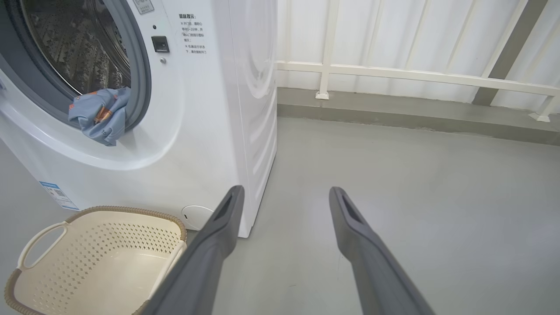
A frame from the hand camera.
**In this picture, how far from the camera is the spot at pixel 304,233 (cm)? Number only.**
53.8

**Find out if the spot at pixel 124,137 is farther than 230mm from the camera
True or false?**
True.

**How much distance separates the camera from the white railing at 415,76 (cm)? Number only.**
94.2

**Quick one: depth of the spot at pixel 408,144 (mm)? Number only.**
846

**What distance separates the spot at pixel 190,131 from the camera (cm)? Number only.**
35.1

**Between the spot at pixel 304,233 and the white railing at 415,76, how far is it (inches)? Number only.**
34.7

